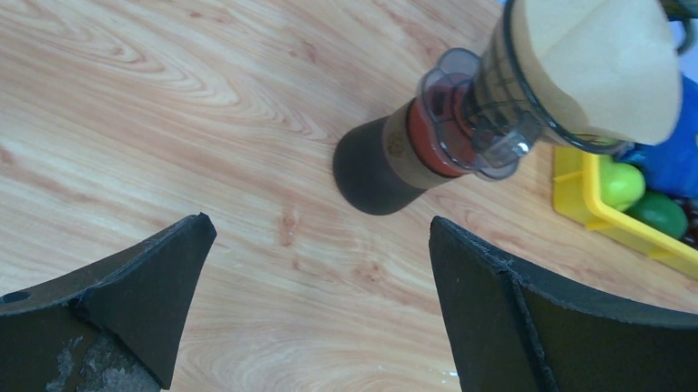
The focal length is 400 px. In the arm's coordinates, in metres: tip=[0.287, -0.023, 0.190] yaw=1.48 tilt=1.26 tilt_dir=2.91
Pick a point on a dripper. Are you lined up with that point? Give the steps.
Dripper: at (500, 110)
Going straight down, the gripper lands at: (225, 269)
Error right in the image ≈ 0.107 m
Error up in the image ≈ 0.071 m
Image right, in the arm's axes = (cos(yaw), sin(yaw)) = (cos(1.48), sin(1.48)) = (0.091, 0.996)
Image up, in the arm's axes = (-sin(yaw), cos(yaw)) = (-0.996, 0.091)
Move = error right × image right + error up × image up = 0.107 × (0.091, 0.996) + 0.071 × (-0.996, 0.091) = (-0.061, 0.113) m
New position = tip + move = (0.287, -0.023) + (-0.061, 0.113) = (0.226, 0.090) m
Distance to move = √((-0.061)² + 0.113²) = 0.128 m
Lined up (within 0.02 m)? 0.128 ≥ 0.02, so no
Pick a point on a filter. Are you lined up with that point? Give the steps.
Filter: at (595, 56)
Going straight down, the gripper lands at: (225, 269)
Error right in the image ≈ 0.127 m
Error up in the image ≈ 0.085 m
Image right, in the arm's axes = (cos(yaw), sin(yaw)) = (cos(1.48), sin(1.48)) = (0.091, 0.996)
Image up, in the arm's axes = (-sin(yaw), cos(yaw)) = (-0.996, 0.091)
Move = error right × image right + error up × image up = 0.127 × (0.091, 0.996) + 0.085 × (-0.996, 0.091) = (-0.073, 0.134) m
New position = tip + move = (0.287, -0.023) + (-0.073, 0.134) = (0.214, 0.111) m
Distance to move = √((-0.073)² + 0.134²) = 0.153 m
Lined up (within 0.02 m)? 0.153 ≥ 0.02, so no
